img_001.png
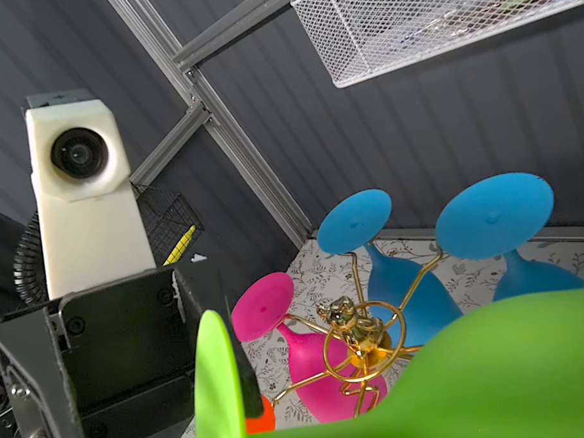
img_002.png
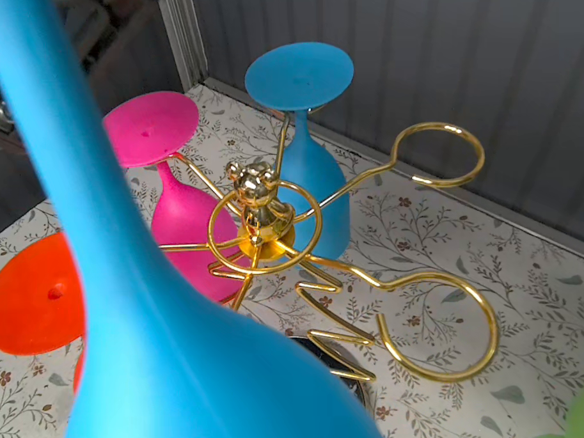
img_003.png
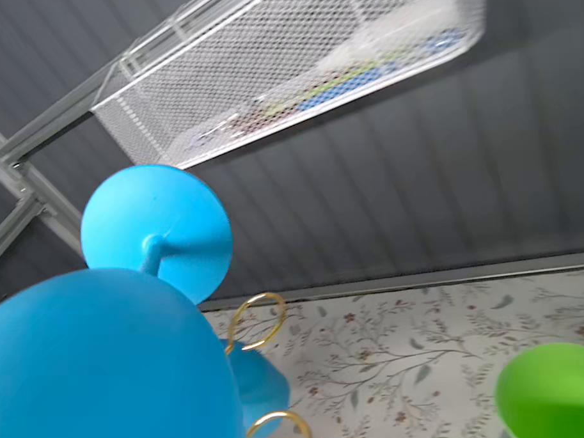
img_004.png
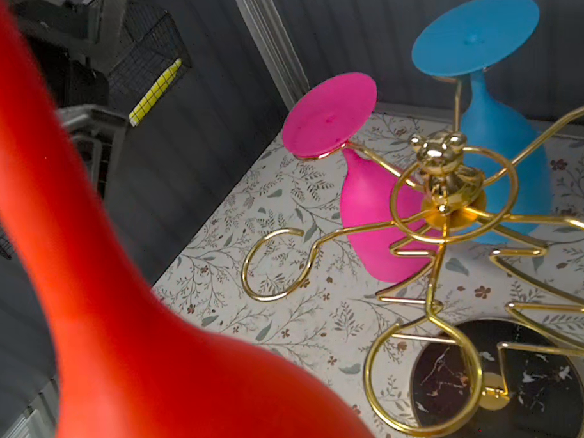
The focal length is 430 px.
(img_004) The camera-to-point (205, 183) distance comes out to 89cm.
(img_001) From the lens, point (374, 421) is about 13cm away.
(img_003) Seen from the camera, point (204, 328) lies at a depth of 11cm.
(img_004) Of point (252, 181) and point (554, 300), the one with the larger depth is point (252, 181).
